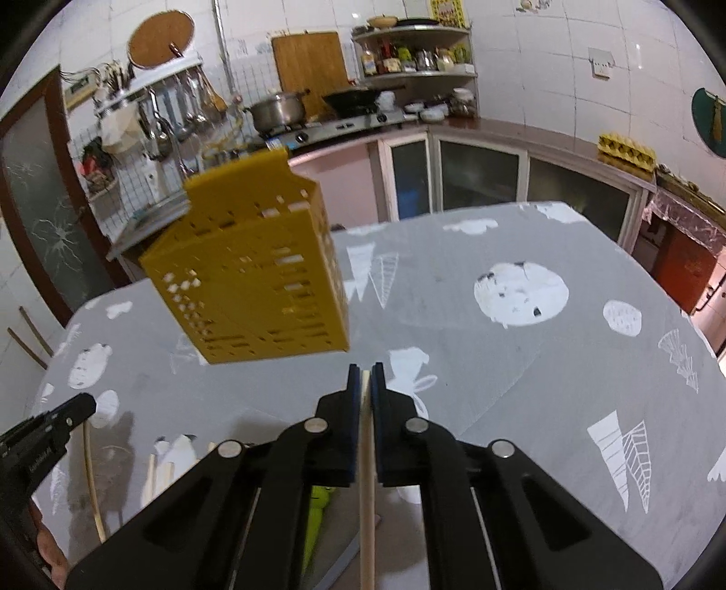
pixel x=352, y=502 observed depth	14.4 centimetres
estimated depth of pixel x=474, y=336	22.7 centimetres
pixel x=492, y=227 distance from viewpoint	34.7 centimetres
pixel x=471, y=367 / pixel x=352, y=502 distance	13.4 centimetres
pixel x=582, y=261 depth from viewpoint	27.3 centimetres
camera range to pixel x=213, y=217	23.0 centimetres
